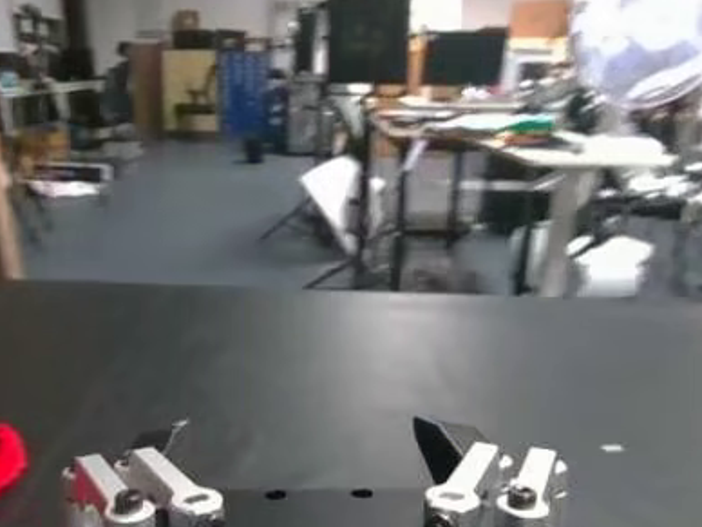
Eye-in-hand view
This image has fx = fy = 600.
Seen from the camera, the point at (402,214) lies at a depth of 2.3 metres.
Of the two, the point at (183,209) and the point at (283,263), the farther is the point at (183,209).
The point at (641,267) has a depth from the camera of 2.7 metres.
In camera coordinates, the point at (610,100) has a depth of 1.5 metres.
The estimated depth of the point at (332,37) from the camera is 2.2 metres.
Looking through the camera, the point at (80,287) is about 0.6 metres away.
The 3D distance between the point at (402,214) and the point at (183,209) comes to 2.3 metres.
